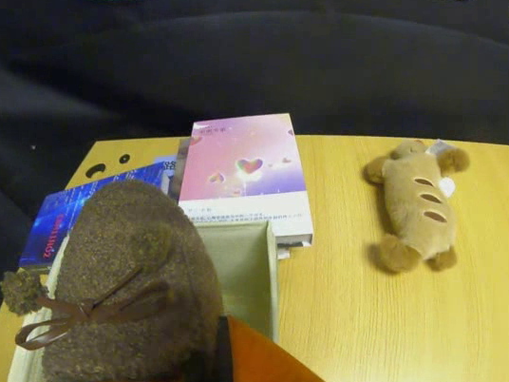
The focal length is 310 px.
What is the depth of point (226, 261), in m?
0.29
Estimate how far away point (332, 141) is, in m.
0.55
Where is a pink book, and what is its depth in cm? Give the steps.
Position in the image: (244, 177)
Opposite edges: (180, 188), (304, 178)
Size in pixels = sqrt((304 - 180)^2 + (188 - 178)^2) = 124 px
Actual size ≈ 15.9 cm
Depth = focal length * actual size / size in pixels = 310 * 15.9 / 124 = 39.8 cm
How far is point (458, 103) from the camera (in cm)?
49.9
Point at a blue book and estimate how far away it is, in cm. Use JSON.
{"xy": [58, 213], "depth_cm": 50.8}
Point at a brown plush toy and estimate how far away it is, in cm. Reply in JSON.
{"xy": [408, 172], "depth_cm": 38.4}
